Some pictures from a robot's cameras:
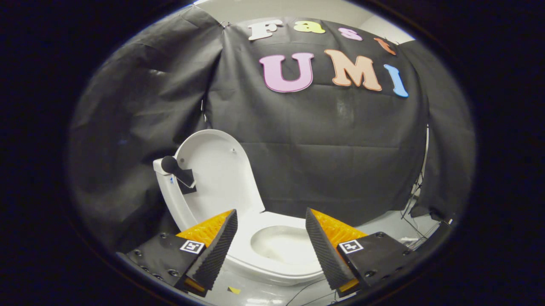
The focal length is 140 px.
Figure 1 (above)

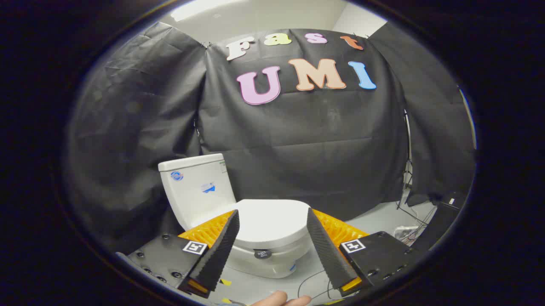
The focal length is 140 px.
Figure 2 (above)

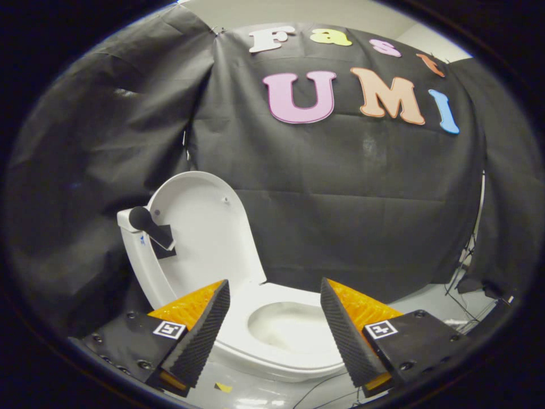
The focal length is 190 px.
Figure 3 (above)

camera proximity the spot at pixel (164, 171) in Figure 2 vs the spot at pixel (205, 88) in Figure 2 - the spot at pixel (164, 171) in Figure 2
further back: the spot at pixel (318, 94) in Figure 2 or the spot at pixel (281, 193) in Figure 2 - the spot at pixel (281, 193) in Figure 2
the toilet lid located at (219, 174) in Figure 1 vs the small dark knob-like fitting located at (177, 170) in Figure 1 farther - the toilet lid
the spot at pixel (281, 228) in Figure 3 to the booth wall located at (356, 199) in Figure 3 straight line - 0.328 meters
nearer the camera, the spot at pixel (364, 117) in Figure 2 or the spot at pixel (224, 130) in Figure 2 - the spot at pixel (364, 117) in Figure 2
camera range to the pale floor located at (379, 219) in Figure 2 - 0.739 meters
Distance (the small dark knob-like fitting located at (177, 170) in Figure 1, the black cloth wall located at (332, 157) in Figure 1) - 0.671 meters
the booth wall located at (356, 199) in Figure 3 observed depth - 0.665 meters
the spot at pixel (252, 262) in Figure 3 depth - 0.567 meters
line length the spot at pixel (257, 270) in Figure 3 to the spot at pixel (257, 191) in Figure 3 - 0.352 meters
